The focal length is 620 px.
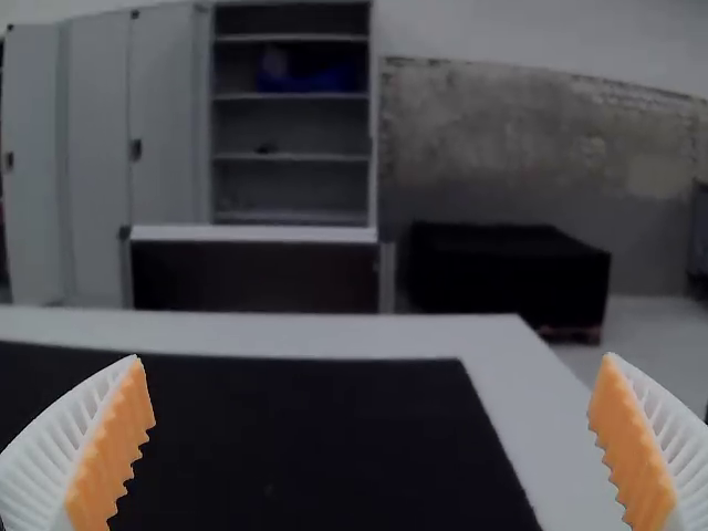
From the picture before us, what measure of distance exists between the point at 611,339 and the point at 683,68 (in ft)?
7.51

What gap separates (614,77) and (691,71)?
788 millimetres

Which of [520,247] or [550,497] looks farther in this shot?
[520,247]

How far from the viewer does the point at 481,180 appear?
4203 mm

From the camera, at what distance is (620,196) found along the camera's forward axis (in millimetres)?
4240

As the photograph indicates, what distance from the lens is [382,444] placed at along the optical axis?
658 millimetres

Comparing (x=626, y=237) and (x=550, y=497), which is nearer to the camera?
(x=550, y=497)

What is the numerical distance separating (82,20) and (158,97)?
0.86 meters

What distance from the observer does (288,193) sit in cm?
404.2

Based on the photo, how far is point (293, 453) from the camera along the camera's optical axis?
630 millimetres

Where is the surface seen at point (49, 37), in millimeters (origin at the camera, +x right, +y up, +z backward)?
(-2082, 1598, -3242)

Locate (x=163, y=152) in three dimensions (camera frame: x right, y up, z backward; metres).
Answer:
(-1.235, 0.776, -3.561)

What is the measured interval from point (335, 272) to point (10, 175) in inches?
106.21

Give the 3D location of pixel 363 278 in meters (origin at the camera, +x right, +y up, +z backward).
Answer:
(0.004, -0.003, -1.717)

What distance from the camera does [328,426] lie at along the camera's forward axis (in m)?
0.69

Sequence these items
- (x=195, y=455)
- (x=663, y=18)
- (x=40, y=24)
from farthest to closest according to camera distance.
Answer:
(x=663, y=18)
(x=40, y=24)
(x=195, y=455)

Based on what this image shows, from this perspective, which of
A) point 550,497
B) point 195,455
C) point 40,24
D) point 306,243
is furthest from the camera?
point 40,24

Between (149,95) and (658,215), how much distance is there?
12.500ft

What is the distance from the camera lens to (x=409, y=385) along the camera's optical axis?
82.4 centimetres

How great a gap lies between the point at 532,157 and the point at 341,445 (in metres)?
3.86

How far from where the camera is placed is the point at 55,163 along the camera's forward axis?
357.2 centimetres

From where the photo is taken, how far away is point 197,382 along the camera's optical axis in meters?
0.80

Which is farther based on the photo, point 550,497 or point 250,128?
point 250,128
